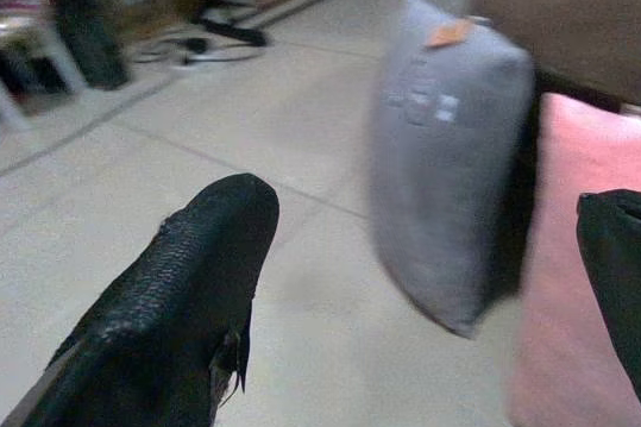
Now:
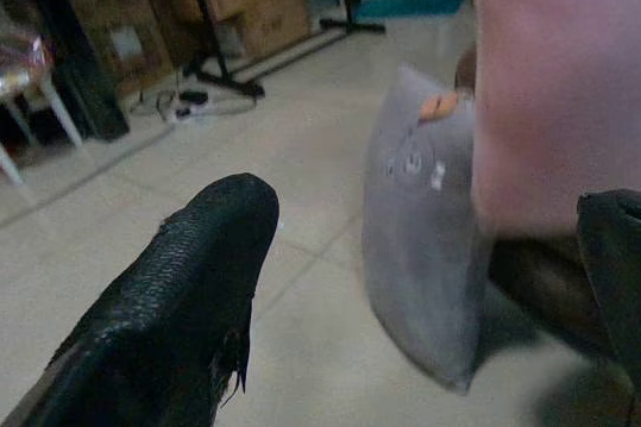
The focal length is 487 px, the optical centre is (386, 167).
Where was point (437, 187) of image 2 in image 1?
[444, 119]
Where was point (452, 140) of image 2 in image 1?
[463, 69]
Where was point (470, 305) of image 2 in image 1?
[478, 247]
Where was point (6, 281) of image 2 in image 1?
[12, 224]
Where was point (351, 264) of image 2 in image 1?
[356, 211]
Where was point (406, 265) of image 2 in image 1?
[412, 205]
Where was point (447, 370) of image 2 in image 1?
[453, 315]
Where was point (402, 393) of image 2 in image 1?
[407, 336]
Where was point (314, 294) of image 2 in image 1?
[319, 239]
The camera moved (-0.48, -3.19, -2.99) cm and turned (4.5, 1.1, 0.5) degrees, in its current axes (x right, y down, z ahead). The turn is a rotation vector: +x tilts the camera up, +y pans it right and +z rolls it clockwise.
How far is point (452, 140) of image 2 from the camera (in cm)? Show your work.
Same point in image 1: (463, 69)
Lens distortion: small
Without the rotation = (463, 69) rotated by (-4.5, -1.1, -0.5) degrees = (452, 108)
Shift in y = 108 - 140 = -32 px
Pixels from centre = 108 - 167 = -59 px
Depth = (focal length * move down - pixels from centre * move ahead) / shift = (487 * (-3.19) - (-59) * (-2.99)) / (-32) = (-1553.53 - 176.41) / (-32) = -1729.94 / (-32) = 54.1 cm
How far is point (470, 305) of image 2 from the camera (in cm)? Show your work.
Same point in image 1: (478, 247)
Lens distortion: small
Without the rotation = (478, 247) rotated by (-4.5, -1.1, -0.5) degrees = (471, 286)
Shift in y = 286 - 305 = -19 px
Pixels from centre = 286 - 167 = 119 px
Depth = (focal length * move down - pixels from centre * move ahead) / shift = (487 * (-3.19) - 119 * (-2.99)) / (-19) = (-1553.53 - (-355.81)) / (-19) = -1197.72 / (-19) = 63.0 cm
